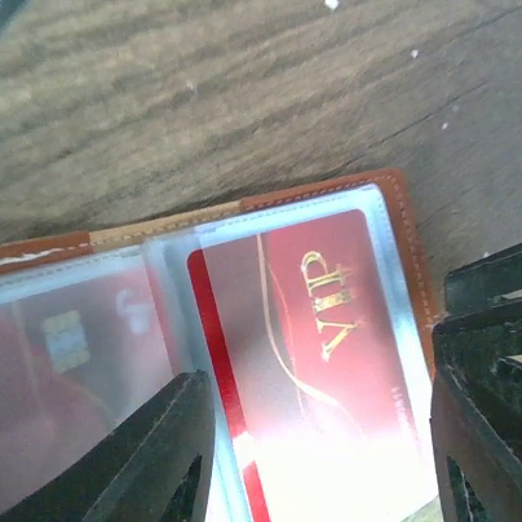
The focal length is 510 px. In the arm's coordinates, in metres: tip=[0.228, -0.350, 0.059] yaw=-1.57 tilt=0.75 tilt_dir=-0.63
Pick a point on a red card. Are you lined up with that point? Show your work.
Red card: at (291, 296)
Going straight down, the gripper lands at: (253, 373)
Error right in the picture ≈ 0.010 m
Error up in the picture ≈ 0.019 m
Picture right, in the arm's axes = (cos(yaw), sin(yaw)) = (cos(-1.57), sin(-1.57)) = (0.001, -1.000)
Picture up, in the arm's axes = (-sin(yaw), cos(yaw)) = (1.000, 0.001)
Move = error right * picture right + error up * picture up = 0.010 * (0.001, -1.000) + 0.019 * (1.000, 0.001) = (0.019, -0.010) m
Goal = tip + move = (0.228, -0.350) + (0.019, -0.010) = (0.247, -0.360) m
Distance to move = sqrt(0.019^2 + (-0.010)^2) = 0.021 m
Lined up (within 0.02 m)? 0.021 >= 0.02, so no
